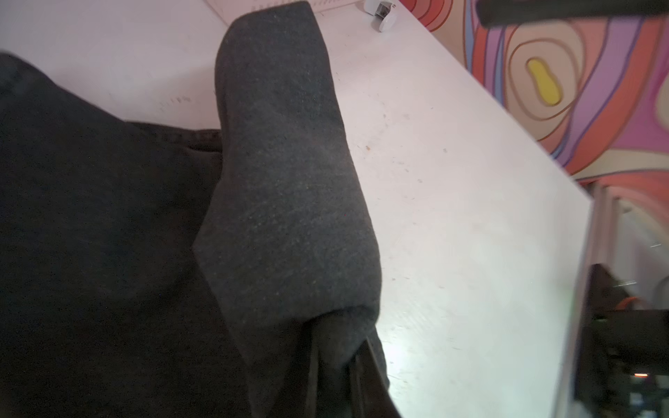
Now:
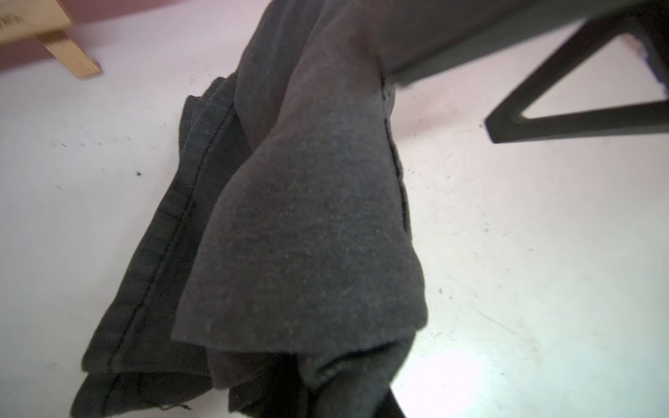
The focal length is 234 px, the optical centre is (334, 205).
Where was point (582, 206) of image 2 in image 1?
[430, 219]
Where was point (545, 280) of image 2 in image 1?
[406, 305]
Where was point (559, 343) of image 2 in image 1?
[422, 362]
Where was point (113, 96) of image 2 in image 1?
out of view
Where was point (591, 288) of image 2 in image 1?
[442, 296]
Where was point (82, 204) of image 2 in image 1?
out of view
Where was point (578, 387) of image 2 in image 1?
[439, 397]
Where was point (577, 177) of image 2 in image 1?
[425, 191]
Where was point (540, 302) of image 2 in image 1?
[403, 330]
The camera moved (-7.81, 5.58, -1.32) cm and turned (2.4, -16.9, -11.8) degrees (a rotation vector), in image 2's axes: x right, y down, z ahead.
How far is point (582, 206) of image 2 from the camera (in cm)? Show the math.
Same point in image 1: (430, 219)
Lens distortion: small
With the camera's turn undone = (430, 219) rotated by (-2.4, 16.9, 11.8) degrees = (518, 264)
Parallax in x = 518 - 582 = -64 px
Pixels from centre = 518 - 334 = 184 px
Depth = (focal length · move right - pixels from centre · move ahead) / parallax = (234 · (-7.81) - 184 · (-1.32)) / (-64) = (-1827.54 - (-242.88)) / (-64) = -1584.66 / (-64) = 24.8 cm
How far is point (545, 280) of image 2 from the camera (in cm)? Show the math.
Same point in image 1: (406, 305)
Lens distortion: small
With the camera's turn undone = (406, 305) rotated by (-2.4, 16.9, 11.8) degrees = (465, 354)
Parallax in x = 465 - 545 = -80 px
Pixels from centre = 465 - 334 = 131 px
Depth = (focal length · move right - pixels from centre · move ahead) / parallax = (234 · (-7.81) - 131 · (-1.32)) / (-80) = (-1827.54 - (-172.92)) / (-80) = -1654.62 / (-80) = 20.7 cm
